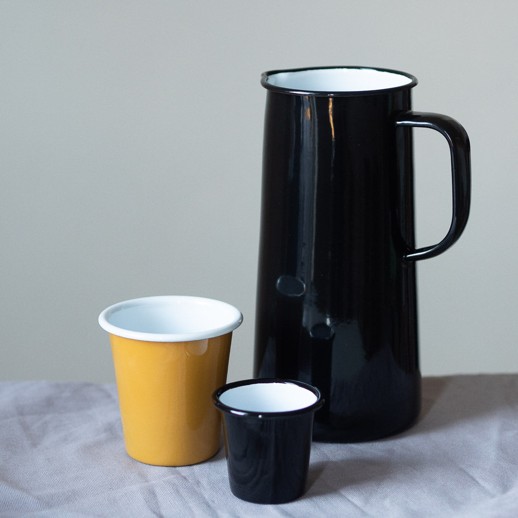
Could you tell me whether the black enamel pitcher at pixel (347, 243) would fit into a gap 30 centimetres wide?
Yep.
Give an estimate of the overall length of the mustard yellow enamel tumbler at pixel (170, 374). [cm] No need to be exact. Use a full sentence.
Lengthwise, the mustard yellow enamel tumbler at pixel (170, 374) comes in at around 10 centimetres.
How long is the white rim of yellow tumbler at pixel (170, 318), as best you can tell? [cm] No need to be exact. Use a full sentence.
The longest side of the white rim of yellow tumbler at pixel (170, 318) is approximately 9 centimetres.
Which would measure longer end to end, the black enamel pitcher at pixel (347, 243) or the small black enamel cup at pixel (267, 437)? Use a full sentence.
Regardless of how they appear in the image, the bigger of the black enamel pitcher at pixel (347, 243) and the small black enamel cup at pixel (267, 437) is the black enamel pitcher.
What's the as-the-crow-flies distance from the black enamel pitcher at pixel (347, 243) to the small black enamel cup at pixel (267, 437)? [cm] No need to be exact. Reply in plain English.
Straight-line distance, the black enamel pitcher at pixel (347, 243) to the small black enamel cup at pixel (267, 437): 14 centimetres.
